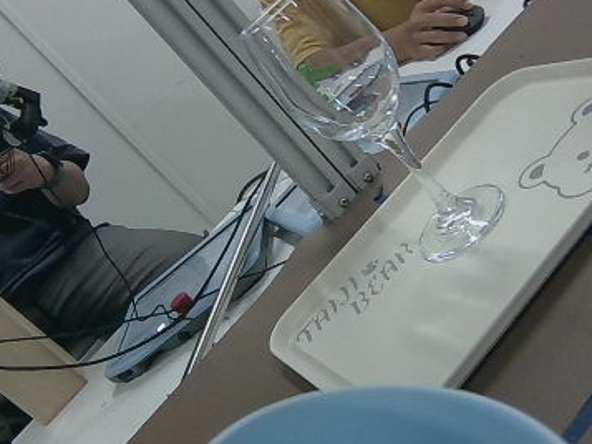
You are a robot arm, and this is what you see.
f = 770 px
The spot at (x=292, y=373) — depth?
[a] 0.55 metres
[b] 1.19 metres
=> [a]
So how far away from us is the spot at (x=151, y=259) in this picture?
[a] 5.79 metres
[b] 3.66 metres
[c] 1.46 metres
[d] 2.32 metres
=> [c]
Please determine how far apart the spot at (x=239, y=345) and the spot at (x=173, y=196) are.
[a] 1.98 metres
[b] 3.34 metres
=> [a]
